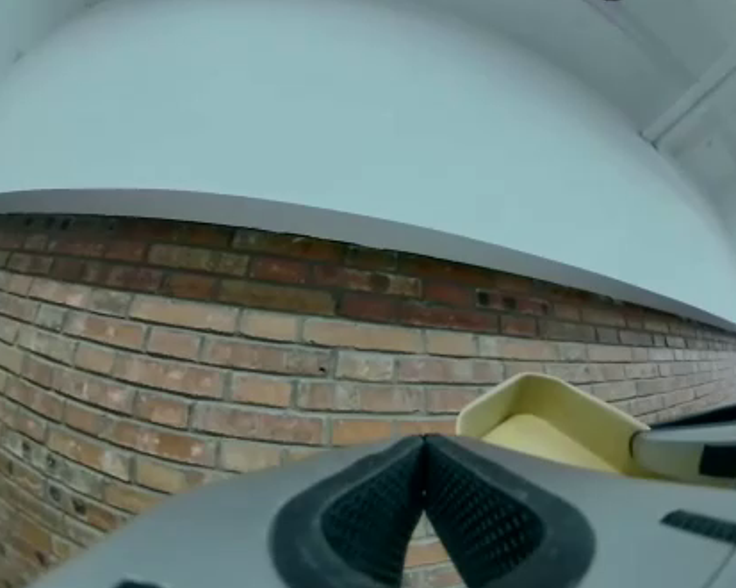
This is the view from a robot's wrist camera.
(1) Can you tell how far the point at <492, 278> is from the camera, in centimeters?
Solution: 59.2 cm
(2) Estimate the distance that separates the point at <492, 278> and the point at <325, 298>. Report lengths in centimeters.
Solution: 38.6 cm
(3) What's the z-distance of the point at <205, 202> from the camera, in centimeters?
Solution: 43.2 cm
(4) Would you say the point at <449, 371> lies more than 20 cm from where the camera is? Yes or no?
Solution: yes
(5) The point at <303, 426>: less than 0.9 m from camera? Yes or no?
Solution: yes
